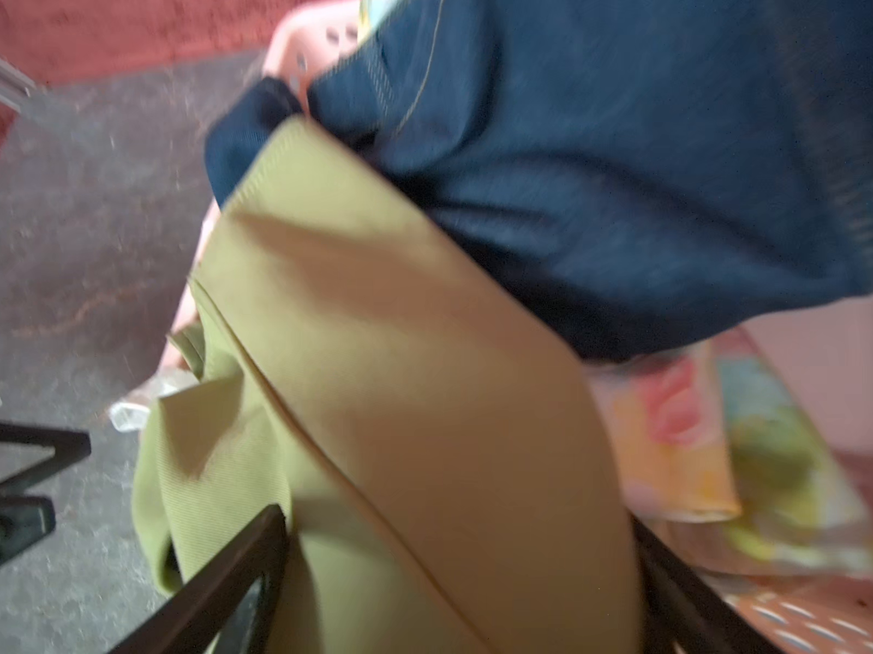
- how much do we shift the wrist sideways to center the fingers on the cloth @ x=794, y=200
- 9.9 centimeters to the right
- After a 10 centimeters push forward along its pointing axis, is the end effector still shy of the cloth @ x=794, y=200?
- No
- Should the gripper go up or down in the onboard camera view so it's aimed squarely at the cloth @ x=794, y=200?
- Up
